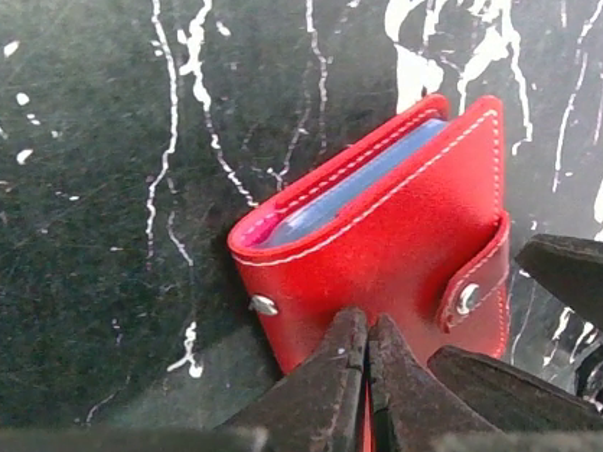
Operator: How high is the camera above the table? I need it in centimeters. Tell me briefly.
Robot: The camera is 10.3 cm above the table.
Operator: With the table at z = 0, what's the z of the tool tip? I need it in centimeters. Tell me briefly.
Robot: The tool tip's height over the table is 2.1 cm.
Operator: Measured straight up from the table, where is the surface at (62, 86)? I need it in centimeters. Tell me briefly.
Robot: Relative to the table, the height of the surface at (62, 86) is 0.0 cm.
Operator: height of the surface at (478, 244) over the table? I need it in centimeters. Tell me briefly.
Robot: Relative to the table, the height of the surface at (478, 244) is 1.9 cm.
